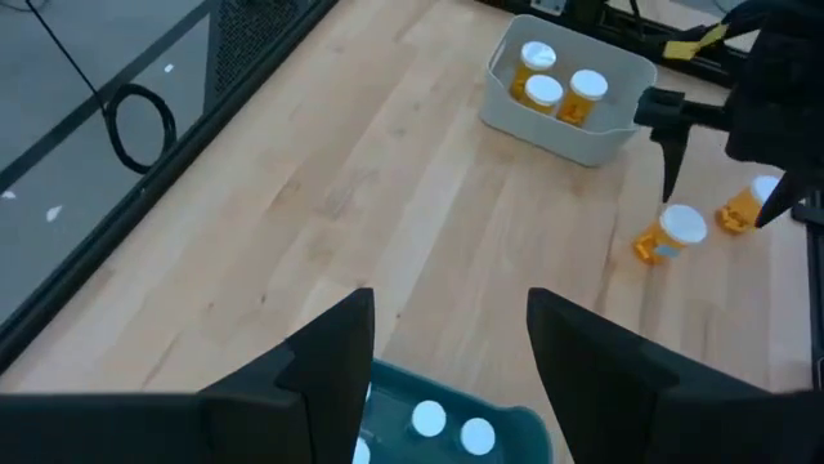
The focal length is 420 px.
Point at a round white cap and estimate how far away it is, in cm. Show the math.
Pixel: (683, 221)
Edge pixels: (667, 206), (701, 240)
Apparent size = √((701 − 667)² + (240 − 206)²) = 48 px
Physical size ≈ 4.7 cm
Depth = focal length × physical size ÷ apparent size = 420 × 4.7 ÷ 48 = 41.1 cm
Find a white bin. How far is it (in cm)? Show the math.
Pixel: (587, 143)
Edge pixels: (543, 148), (585, 37)
Apparent size = √((585 − 543)² + (148 − 37)²) = 119 px
Physical size ≈ 15.5 cm
Depth = focal length × physical size ÷ apparent size = 420 × 15.5 ÷ 119 = 54.7 cm
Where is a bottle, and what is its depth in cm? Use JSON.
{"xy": [536, 62], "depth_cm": 52.2}
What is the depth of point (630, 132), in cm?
47.2
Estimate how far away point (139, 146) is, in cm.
145.0
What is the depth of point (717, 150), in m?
0.574
